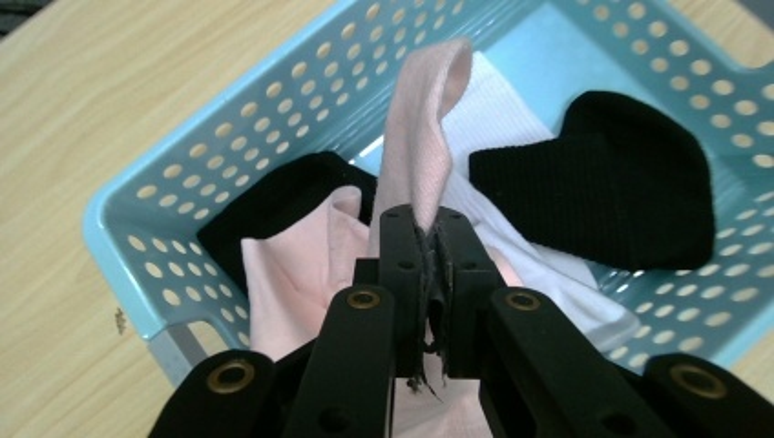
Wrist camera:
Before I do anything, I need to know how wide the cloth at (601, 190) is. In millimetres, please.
106 millimetres
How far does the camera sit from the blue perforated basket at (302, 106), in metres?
0.210 metres
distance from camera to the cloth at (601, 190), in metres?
0.196 metres
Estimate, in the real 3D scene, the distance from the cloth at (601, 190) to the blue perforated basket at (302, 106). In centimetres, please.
15.9 centimetres
